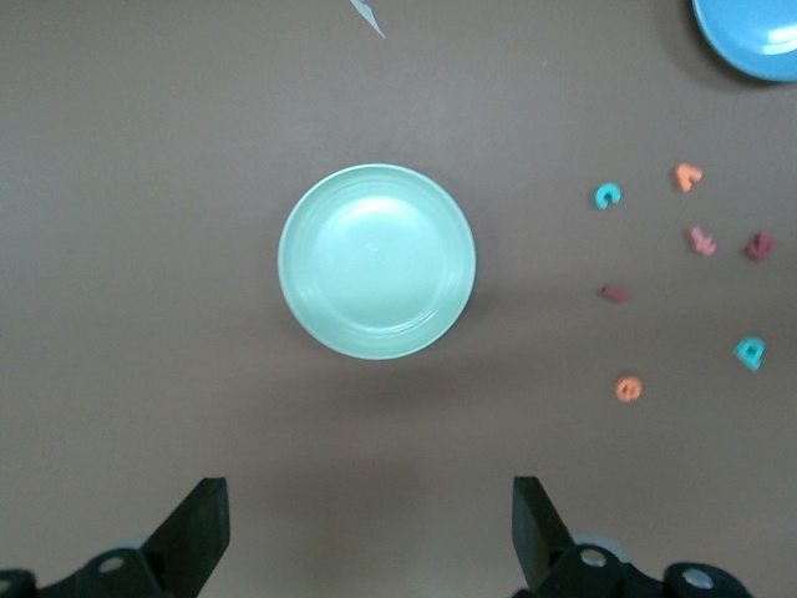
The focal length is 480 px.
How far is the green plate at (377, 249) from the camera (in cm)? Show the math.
Real size ≈ 19.7 cm
Edges: (279, 261), (475, 261)
Size in pixels = 475 - 279 = 196 px
Depth = focal length × real size / size in pixels = 480 × 19.7 / 196 = 48.2 cm
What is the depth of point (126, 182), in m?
0.495
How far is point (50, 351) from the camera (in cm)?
52.7
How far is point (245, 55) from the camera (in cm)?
47.3
